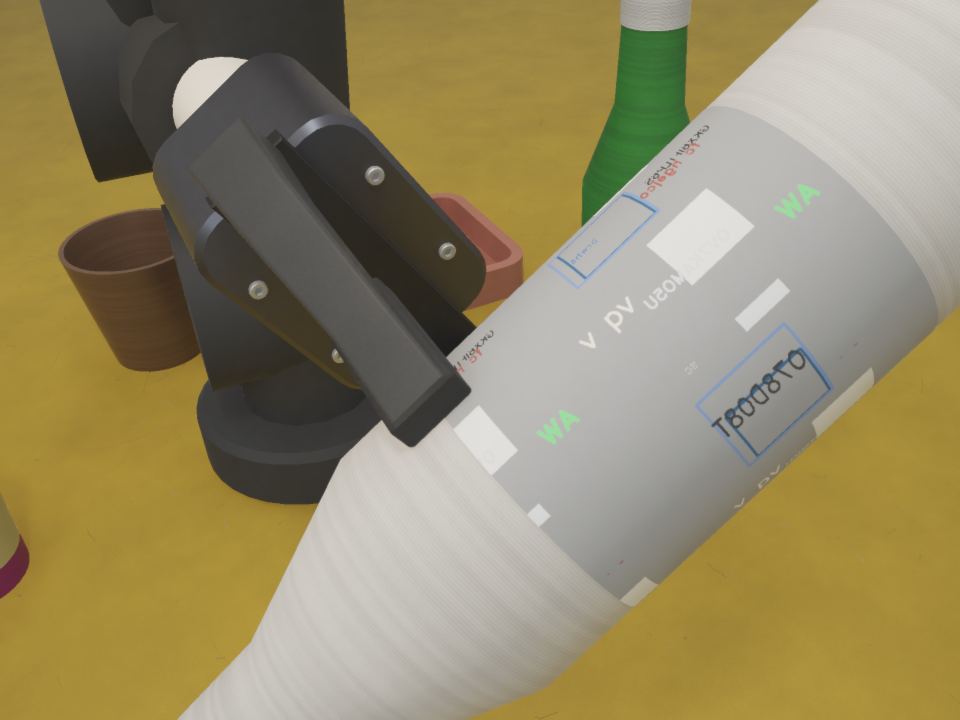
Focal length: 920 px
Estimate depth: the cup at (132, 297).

533 millimetres

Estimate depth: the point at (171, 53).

327 millimetres

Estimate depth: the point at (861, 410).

513 millimetres

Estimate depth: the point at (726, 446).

154 millimetres

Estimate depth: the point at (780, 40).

172 millimetres

